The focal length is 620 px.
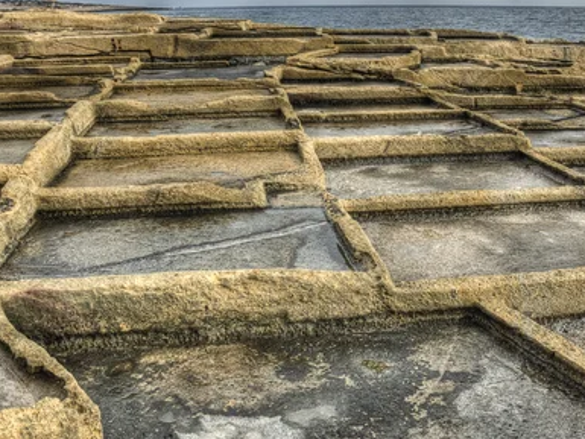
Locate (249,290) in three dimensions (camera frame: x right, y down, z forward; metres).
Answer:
(-0.20, 0.33, 2.90)

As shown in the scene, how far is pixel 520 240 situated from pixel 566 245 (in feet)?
0.85

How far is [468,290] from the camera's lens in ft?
9.73

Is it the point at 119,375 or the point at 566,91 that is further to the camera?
the point at 566,91

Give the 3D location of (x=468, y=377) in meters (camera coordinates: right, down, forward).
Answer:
(0.74, 0.67, 2.59)

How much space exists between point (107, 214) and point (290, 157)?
169 cm

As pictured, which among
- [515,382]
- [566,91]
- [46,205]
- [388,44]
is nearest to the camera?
[515,382]

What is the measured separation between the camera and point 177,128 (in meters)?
6.35

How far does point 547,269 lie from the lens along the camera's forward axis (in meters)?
3.32

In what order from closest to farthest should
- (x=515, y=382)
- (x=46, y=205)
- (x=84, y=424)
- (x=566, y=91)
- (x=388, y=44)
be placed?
(x=84, y=424) < (x=515, y=382) < (x=46, y=205) < (x=566, y=91) < (x=388, y=44)

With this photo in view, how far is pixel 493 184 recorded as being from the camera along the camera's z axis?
15.6 ft

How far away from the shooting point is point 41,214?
4.10 meters

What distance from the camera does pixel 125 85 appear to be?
26.8 ft

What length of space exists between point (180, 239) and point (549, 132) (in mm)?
4668

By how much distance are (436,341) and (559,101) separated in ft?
20.6

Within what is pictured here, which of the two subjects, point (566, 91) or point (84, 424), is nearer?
point (84, 424)

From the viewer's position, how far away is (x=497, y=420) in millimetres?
2332

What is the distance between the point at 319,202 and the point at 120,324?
1.74 metres

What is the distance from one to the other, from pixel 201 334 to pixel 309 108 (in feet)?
16.4

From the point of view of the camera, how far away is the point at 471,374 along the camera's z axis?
103 inches

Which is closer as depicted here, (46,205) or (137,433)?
(137,433)

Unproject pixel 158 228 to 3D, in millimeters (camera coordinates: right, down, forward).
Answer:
(-824, 57, 3875)

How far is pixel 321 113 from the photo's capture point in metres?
6.75
